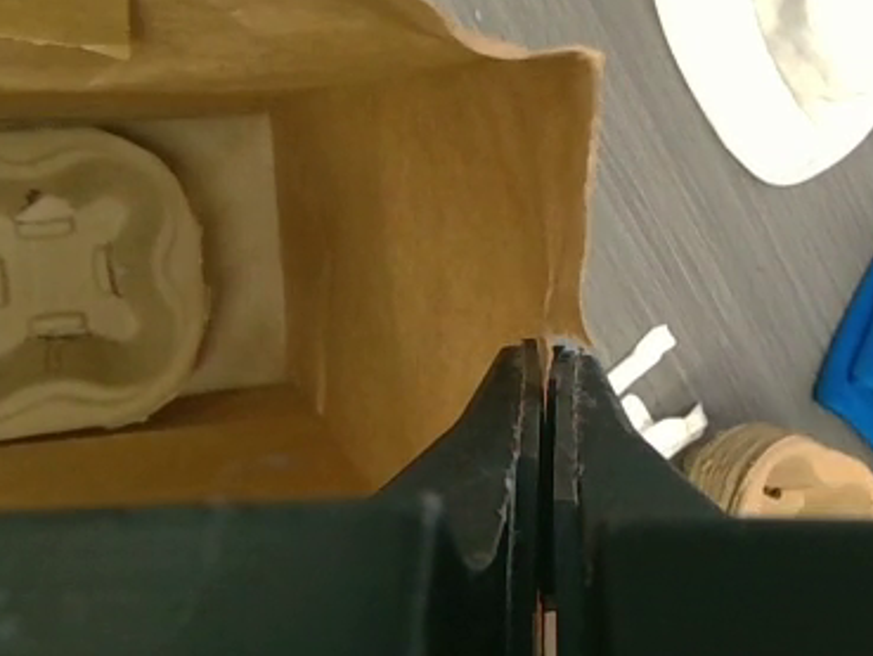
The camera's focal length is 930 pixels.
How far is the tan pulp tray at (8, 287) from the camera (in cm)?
30.4
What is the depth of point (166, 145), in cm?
34.2
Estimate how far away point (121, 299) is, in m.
0.32
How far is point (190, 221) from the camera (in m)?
0.33
